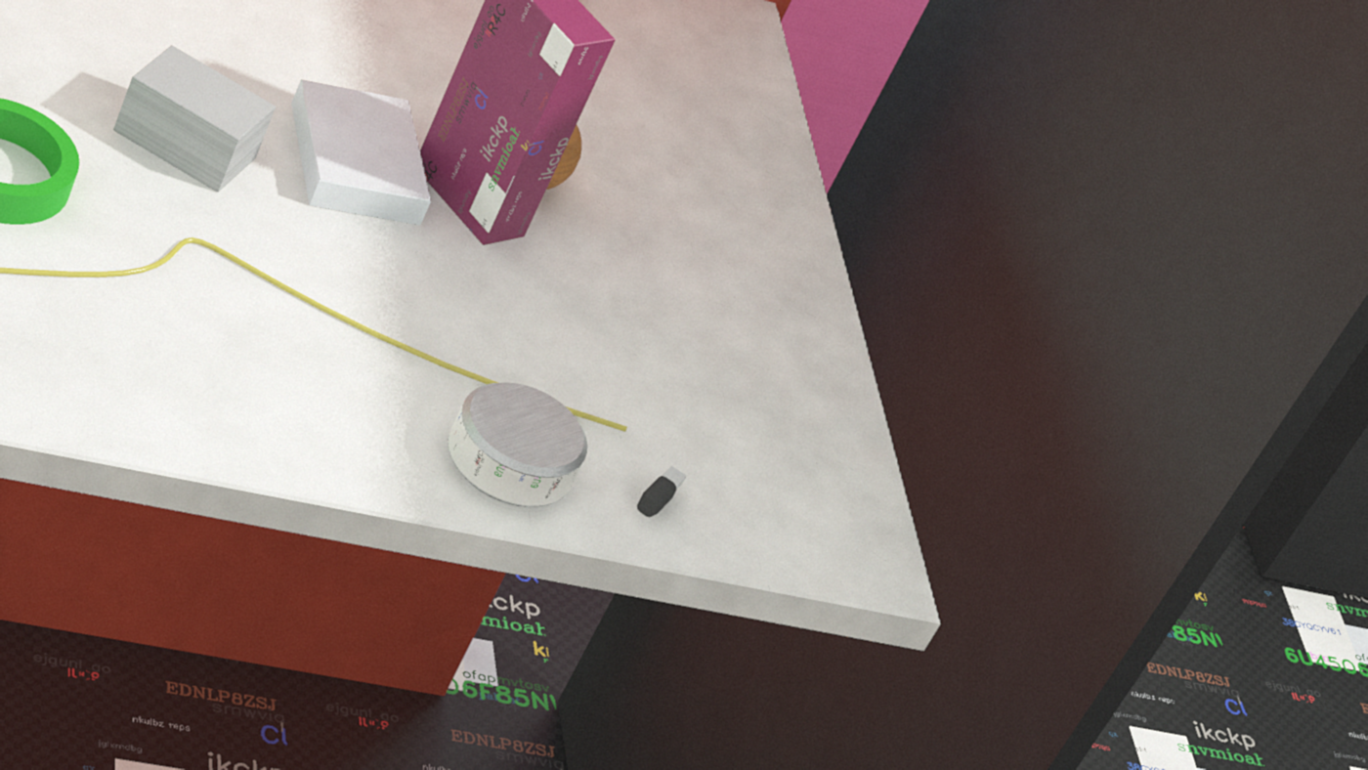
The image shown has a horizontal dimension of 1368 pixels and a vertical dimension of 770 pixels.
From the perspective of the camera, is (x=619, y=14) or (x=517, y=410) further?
(x=619, y=14)

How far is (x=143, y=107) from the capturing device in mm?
2198

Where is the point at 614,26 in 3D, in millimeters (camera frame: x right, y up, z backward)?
(-54, 277, -2557)

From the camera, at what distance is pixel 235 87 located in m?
2.224

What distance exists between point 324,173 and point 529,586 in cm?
116.2

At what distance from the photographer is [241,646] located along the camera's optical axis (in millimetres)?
3092

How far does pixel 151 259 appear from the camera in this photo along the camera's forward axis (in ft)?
6.995

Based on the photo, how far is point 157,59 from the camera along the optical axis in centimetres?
221.4

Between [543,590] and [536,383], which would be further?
[543,590]

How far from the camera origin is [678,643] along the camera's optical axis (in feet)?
9.712

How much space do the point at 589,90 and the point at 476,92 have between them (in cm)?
8.3

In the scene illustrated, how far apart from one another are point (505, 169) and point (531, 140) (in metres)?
0.035

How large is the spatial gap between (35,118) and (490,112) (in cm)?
30.6

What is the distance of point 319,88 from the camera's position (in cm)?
230.3

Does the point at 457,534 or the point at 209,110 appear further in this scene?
the point at 209,110

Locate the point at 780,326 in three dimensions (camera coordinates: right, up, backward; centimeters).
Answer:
(6.8, 4.1, -234.6)

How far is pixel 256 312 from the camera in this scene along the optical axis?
6.999ft

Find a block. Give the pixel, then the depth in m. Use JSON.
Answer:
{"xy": [193, 118], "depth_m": 2.187}
